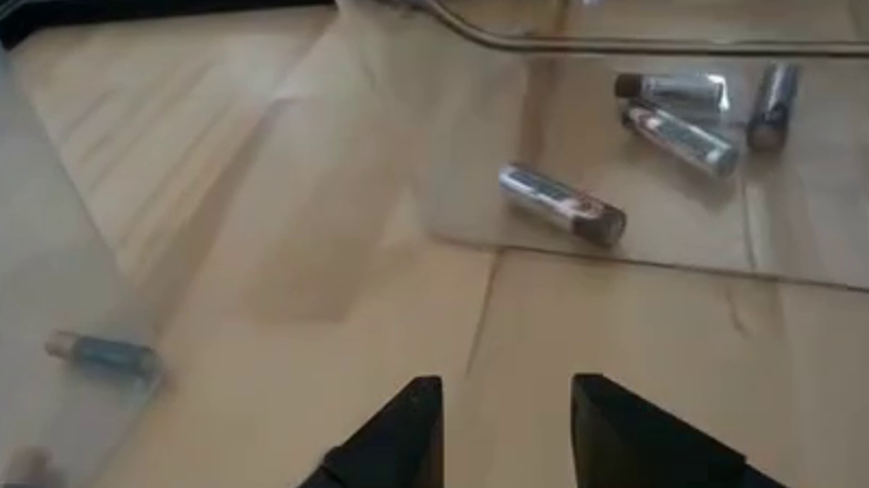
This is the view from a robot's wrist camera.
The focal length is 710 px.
Copying the photo's arrangement of the black-and-silver battery located at (774, 99) and the silvery-grey battery located at (576, 212) onto a shelf, which side would the silvery-grey battery located at (576, 212) occupy, right or left?
left
With image x growing to the right, if the target is the silvery-grey battery located at (576, 212) and the gripper is at the black-and-silver battery located at (774, 99), is the error (target x minus gripper x) positive or negative?
negative
